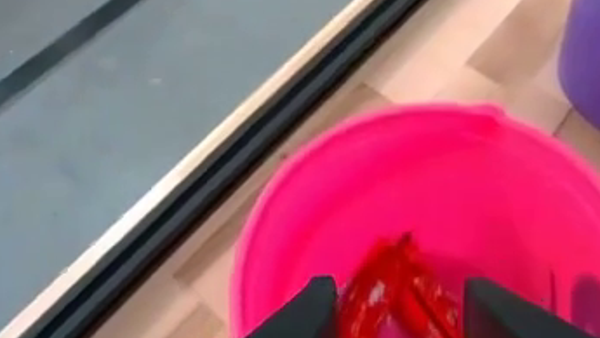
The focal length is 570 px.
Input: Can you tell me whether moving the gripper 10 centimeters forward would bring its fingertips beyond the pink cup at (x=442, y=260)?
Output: nope
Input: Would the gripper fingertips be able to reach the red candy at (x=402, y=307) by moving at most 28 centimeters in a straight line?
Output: yep
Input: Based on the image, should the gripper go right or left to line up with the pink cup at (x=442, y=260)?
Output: right
